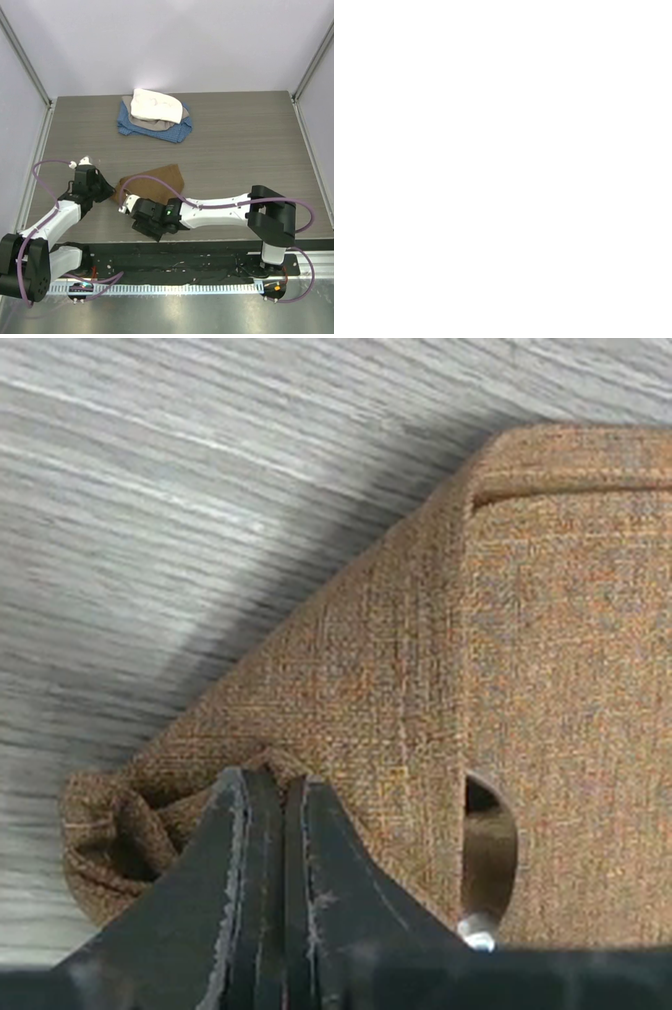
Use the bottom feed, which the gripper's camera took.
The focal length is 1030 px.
1. distance from camera to the spot at pixel x=419, y=810? No need to be exact.
roughly 178mm
2. The spot at pixel x=305, y=376 and the spot at pixel x=569, y=967: which one is nearer to the camera?
the spot at pixel x=569, y=967
3. Estimate the distance between the camera and the spot at pixel x=291, y=920. No need to be exact.
roughly 92mm
